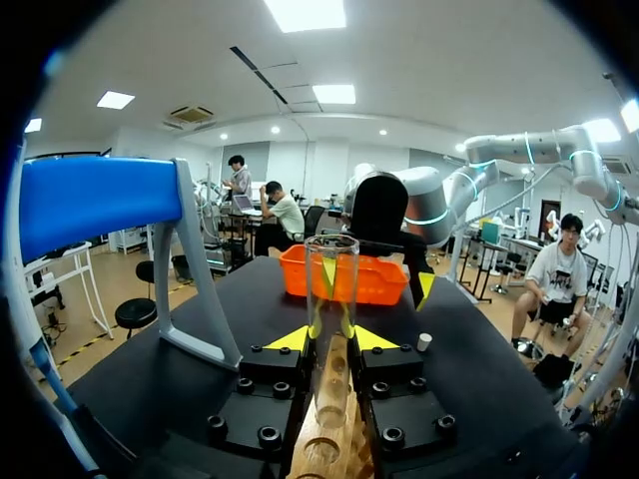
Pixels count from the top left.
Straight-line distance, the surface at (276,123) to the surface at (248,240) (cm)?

about 258.0 cm

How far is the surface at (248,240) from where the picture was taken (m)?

about 3.048 m

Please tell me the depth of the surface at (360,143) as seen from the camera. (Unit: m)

about 4.771 m

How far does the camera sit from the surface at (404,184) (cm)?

about 38.0 cm

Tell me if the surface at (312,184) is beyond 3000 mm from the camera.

yes

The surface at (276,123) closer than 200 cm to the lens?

no

